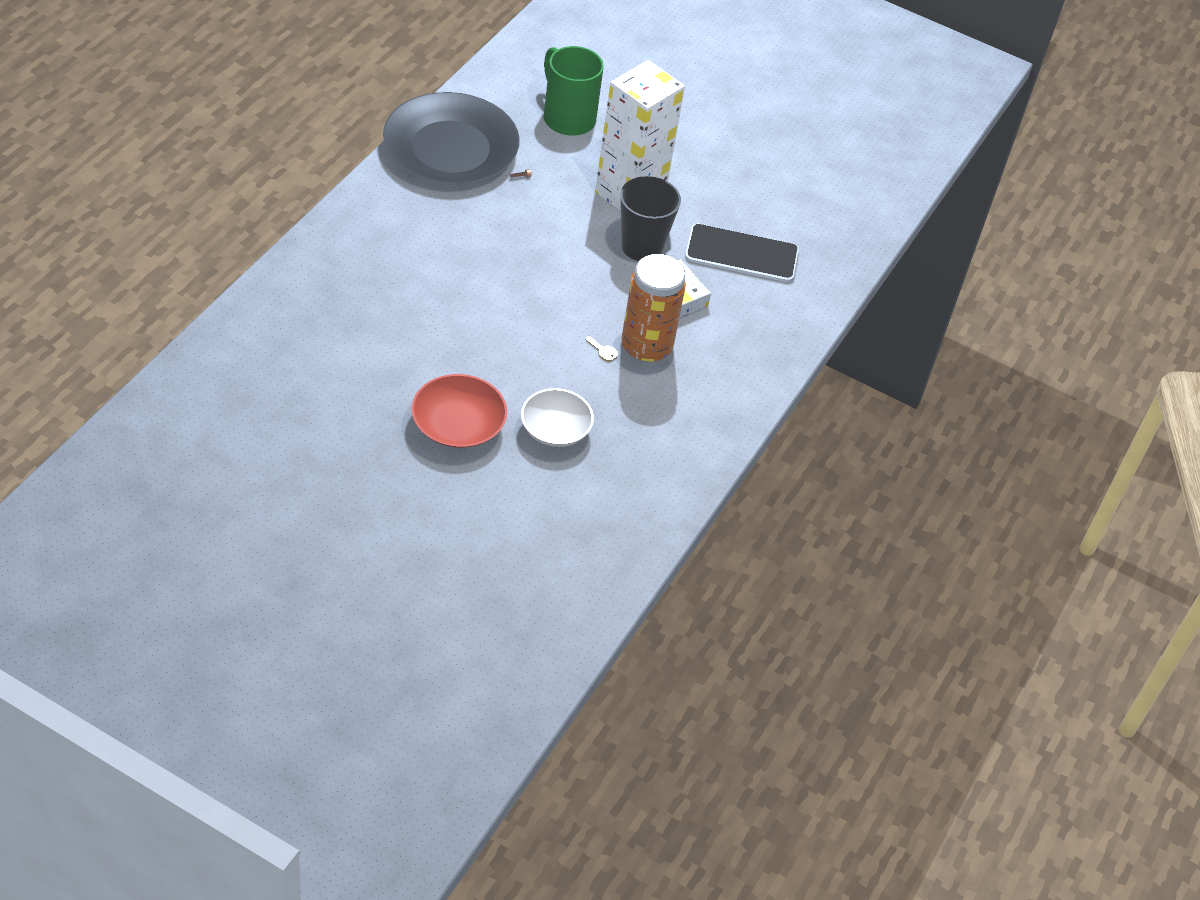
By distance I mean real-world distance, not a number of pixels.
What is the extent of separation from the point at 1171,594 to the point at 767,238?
1217mm

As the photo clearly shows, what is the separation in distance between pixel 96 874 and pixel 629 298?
108.2 centimetres

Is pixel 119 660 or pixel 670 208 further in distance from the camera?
pixel 670 208

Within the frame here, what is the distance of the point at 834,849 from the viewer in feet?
9.85

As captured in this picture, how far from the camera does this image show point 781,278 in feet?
8.58

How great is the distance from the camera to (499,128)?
8.989ft

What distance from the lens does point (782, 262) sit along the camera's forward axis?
2.63 m

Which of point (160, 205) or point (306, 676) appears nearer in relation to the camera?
point (306, 676)

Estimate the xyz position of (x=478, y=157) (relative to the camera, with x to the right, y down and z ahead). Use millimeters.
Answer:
(-173, -417, 2710)

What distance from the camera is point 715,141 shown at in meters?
2.79

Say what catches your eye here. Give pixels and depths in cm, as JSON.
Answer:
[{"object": "cup", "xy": [647, 215], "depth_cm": 262.9}, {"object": "mug", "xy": [572, 89], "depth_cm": 270.2}]

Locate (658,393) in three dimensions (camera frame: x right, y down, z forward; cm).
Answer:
(7.6, -7.3, 246.4)

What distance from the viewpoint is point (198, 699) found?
2.10m

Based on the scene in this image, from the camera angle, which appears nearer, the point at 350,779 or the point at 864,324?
the point at 350,779

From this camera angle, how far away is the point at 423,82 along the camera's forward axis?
4077 mm

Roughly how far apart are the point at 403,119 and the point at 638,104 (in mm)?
391

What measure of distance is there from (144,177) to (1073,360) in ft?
6.18

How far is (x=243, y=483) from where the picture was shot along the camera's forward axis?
90.50 inches
